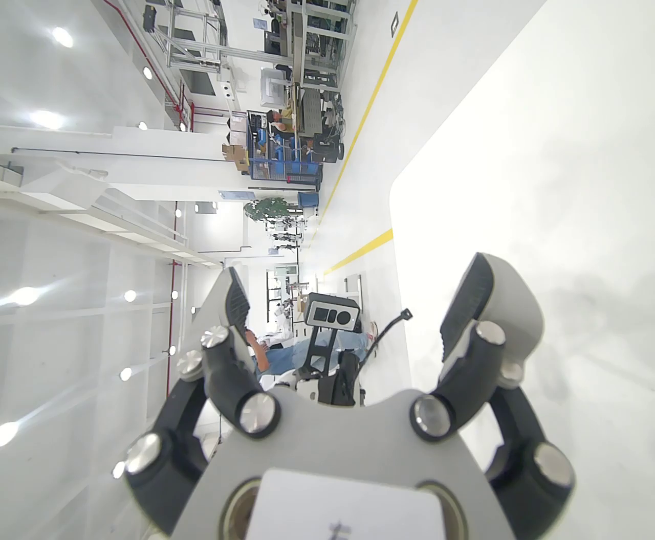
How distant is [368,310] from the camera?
2.73 meters

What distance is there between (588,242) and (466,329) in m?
0.22

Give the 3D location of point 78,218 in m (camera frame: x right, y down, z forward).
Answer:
(-4.275, -0.542, 3.625)

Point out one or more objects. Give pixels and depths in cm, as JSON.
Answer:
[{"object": "potted plant", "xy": [268, 206], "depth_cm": 515.9}]

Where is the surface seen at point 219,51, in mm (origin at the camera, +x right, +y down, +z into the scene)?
(-1734, -2720, 3091)

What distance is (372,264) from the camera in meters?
2.57

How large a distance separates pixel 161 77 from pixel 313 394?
8.22m

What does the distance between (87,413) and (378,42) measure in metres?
6.50

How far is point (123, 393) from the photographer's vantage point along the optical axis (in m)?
4.25

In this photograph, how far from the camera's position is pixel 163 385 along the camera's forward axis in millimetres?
5376

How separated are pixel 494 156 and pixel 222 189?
4.89 m

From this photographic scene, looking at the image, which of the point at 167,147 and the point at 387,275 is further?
the point at 167,147

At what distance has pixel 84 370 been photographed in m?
3.60

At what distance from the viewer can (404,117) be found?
1805 mm

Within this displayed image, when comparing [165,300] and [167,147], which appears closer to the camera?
[167,147]

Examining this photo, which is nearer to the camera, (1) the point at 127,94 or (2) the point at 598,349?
(2) the point at 598,349

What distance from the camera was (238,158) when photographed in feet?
13.35

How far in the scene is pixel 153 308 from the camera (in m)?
5.24
